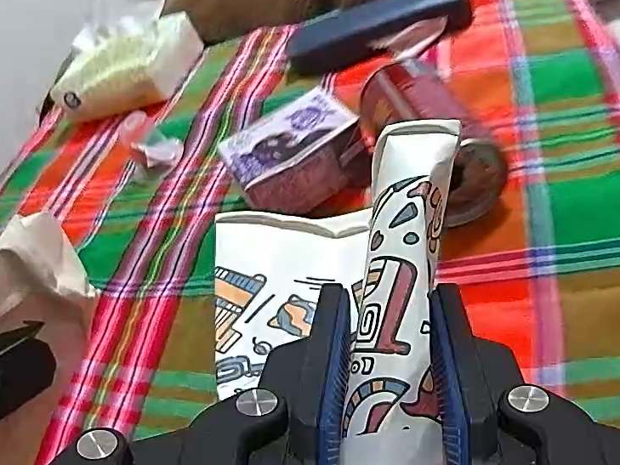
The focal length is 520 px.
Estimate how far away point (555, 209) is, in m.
0.230
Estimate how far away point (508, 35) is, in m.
0.355
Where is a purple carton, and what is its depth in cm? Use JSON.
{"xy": [292, 153], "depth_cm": 26.1}
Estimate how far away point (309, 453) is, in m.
0.069
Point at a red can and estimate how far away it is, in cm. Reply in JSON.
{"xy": [414, 96], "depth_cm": 24.5}
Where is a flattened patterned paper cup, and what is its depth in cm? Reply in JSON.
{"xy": [394, 271], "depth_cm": 10.0}
